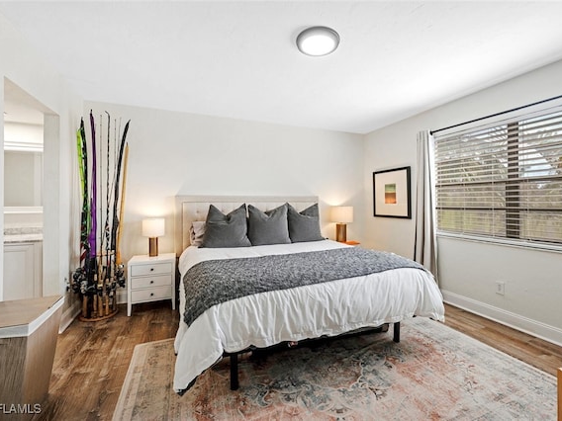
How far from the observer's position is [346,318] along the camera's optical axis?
1.96 meters

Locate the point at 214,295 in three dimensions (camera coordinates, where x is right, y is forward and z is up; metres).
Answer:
(-0.40, 1.72, -0.52)

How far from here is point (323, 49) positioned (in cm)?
217

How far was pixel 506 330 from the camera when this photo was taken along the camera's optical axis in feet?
8.56

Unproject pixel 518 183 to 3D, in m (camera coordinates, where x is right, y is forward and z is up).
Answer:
(2.31, 2.68, 0.26)

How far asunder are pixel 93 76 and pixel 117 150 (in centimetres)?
93

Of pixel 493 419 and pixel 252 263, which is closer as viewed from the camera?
pixel 493 419

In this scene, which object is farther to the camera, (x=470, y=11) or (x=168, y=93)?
(x=168, y=93)

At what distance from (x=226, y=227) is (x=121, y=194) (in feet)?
4.47

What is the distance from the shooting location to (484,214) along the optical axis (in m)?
3.00

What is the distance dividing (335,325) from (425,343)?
101 cm

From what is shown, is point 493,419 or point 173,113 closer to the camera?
point 493,419

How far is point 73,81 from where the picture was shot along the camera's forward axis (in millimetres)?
2860

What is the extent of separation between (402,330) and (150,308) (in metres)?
2.74

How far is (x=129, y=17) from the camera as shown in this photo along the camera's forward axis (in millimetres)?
1883

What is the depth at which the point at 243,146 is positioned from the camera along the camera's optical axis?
4047 millimetres

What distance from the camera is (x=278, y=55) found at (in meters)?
2.32

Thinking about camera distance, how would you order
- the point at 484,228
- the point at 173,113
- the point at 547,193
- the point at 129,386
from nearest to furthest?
the point at 129,386, the point at 547,193, the point at 484,228, the point at 173,113

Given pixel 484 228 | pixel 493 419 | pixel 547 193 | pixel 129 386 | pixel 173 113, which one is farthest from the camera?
pixel 173 113

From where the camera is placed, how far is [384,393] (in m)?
1.75

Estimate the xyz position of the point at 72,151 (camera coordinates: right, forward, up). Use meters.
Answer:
(-2.16, 3.02, 0.61)

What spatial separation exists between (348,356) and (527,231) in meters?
2.09

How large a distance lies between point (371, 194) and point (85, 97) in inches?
161
